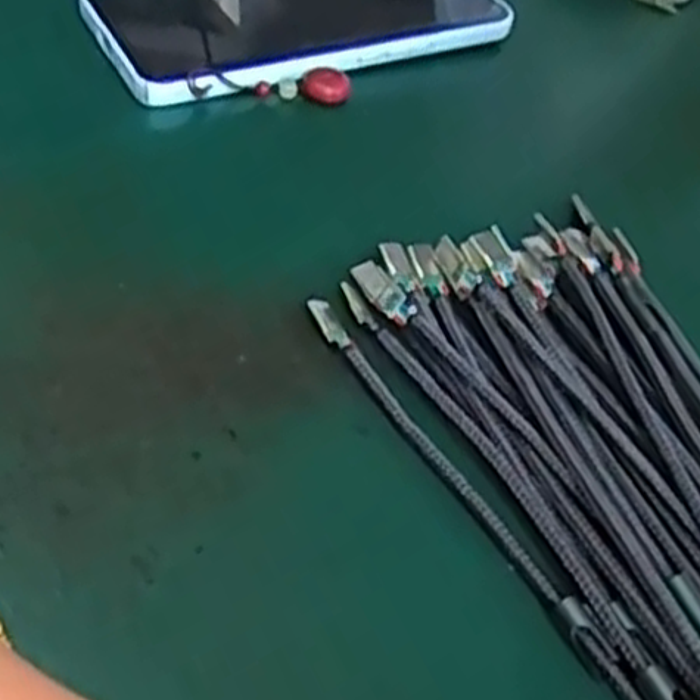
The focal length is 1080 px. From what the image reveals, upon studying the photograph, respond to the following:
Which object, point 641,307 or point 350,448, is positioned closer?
point 350,448

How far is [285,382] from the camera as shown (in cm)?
30.5

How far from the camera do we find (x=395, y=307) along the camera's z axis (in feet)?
1.033

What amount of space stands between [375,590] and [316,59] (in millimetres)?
219

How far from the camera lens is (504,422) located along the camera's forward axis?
0.957 feet

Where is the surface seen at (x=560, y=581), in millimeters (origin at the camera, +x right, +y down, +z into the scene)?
(50, 55, 260)

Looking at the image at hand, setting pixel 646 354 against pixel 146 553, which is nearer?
pixel 146 553

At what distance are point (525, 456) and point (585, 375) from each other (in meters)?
0.035

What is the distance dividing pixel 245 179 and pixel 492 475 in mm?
205

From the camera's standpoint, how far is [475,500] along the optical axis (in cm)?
27.7

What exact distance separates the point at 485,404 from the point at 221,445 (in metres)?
0.072

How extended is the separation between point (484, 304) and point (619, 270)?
5.0cm

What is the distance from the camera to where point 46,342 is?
0.307 meters

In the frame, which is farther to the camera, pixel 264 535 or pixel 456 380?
pixel 456 380

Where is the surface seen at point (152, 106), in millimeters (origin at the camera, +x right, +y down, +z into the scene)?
(-72, -88, 389)

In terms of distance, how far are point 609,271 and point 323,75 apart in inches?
5.43

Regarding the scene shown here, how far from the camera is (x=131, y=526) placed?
27.3 cm

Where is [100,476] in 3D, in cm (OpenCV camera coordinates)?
(-6.4, 3.3, 28.2)

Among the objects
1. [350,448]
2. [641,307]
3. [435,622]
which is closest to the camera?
[435,622]

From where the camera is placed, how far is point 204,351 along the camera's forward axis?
0.307 m

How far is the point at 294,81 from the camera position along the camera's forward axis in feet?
1.327

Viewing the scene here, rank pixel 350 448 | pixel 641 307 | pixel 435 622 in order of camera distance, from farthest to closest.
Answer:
pixel 641 307 > pixel 350 448 > pixel 435 622

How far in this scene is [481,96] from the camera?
56.2 centimetres
